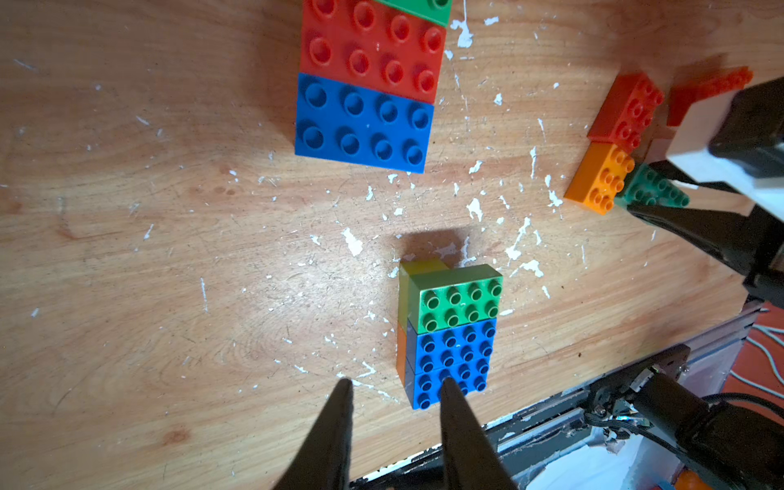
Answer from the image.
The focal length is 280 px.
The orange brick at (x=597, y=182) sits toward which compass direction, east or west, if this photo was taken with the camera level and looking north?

east

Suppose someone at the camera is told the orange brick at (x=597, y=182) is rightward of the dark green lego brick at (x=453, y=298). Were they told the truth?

yes

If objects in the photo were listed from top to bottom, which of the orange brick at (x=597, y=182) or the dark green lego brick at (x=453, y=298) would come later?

the dark green lego brick

